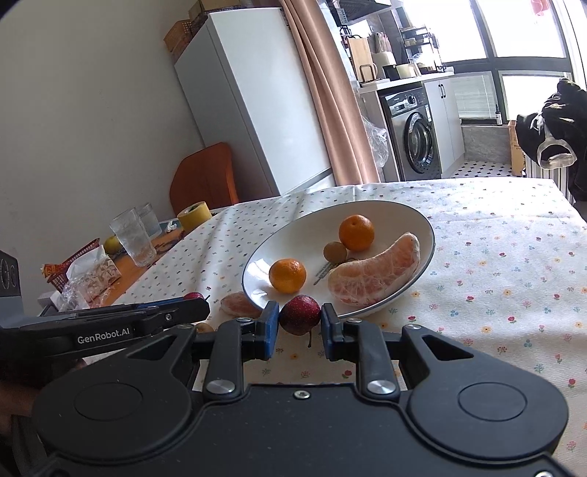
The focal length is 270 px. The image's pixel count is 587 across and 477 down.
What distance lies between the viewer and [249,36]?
2.889ft

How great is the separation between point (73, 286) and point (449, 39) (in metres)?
3.12

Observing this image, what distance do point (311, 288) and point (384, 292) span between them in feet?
0.30

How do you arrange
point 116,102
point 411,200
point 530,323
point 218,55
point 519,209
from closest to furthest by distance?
point 530,323 < point 519,209 < point 411,200 < point 218,55 < point 116,102

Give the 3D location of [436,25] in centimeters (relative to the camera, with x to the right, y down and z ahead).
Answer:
(131.3, -211.1, 177.7)

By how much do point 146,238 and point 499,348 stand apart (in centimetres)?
64.9

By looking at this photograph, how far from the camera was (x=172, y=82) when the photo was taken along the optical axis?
1.19 meters

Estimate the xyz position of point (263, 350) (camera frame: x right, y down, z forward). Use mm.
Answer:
(-14, 39, 92)

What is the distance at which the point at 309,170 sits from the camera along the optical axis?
120.2 cm

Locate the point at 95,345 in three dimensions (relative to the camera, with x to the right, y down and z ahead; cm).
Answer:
(-10.7, 5.3, 10.4)

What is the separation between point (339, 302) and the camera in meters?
0.25

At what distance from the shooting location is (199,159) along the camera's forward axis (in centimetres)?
126.5

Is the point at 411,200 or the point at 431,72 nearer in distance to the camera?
the point at 411,200

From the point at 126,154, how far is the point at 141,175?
0.14 metres

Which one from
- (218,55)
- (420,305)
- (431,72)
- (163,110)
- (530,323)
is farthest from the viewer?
(431,72)

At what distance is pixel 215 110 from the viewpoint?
111.9 cm

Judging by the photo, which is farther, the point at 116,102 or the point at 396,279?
the point at 116,102

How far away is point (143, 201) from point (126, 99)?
1.864 ft

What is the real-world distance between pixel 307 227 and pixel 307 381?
0.21m

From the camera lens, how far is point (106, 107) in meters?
1.00

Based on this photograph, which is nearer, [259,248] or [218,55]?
[259,248]

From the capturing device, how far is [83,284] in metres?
0.46

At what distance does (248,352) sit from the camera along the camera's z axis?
0.303 feet
